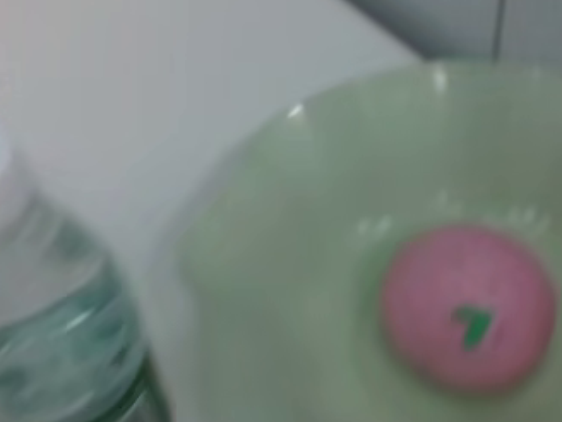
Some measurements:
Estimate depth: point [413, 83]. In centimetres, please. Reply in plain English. From where the picture was taken, point [413, 83] is about 44.2 centimeters away.
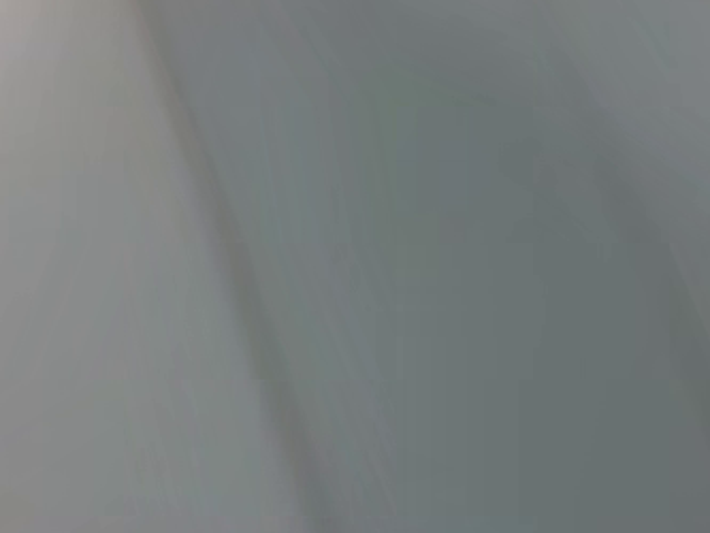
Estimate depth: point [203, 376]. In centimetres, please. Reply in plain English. From where the picture was taken, point [203, 376] is about 71.9 centimeters away.
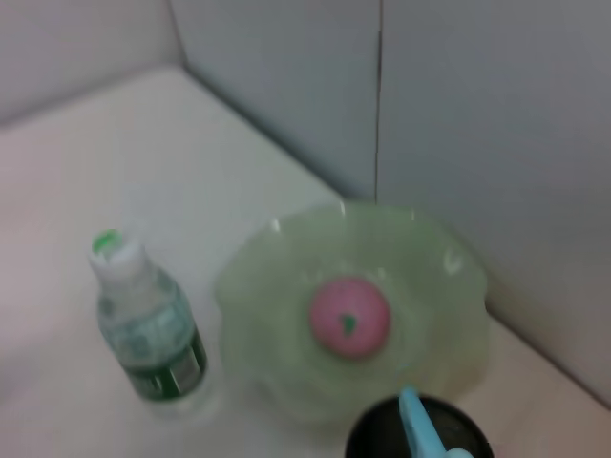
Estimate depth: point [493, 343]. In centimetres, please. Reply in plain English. From where the picture was taken, point [493, 343] is about 48.9 centimeters away.
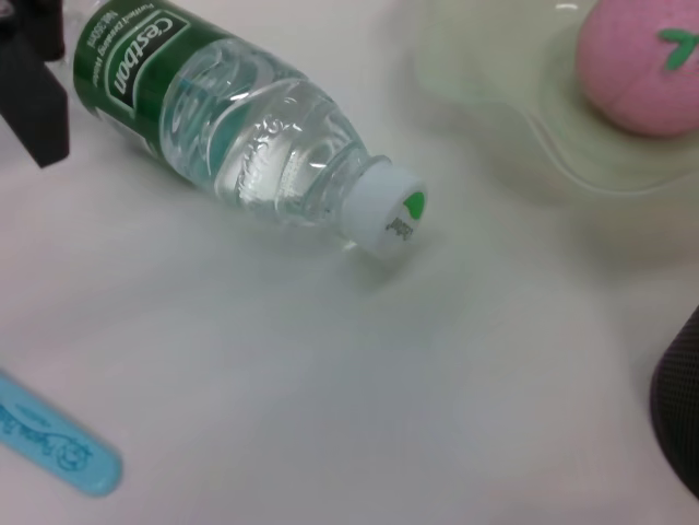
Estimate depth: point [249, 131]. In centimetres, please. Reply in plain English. From where the picture was taken, point [249, 131] is about 24.1 centimeters away.
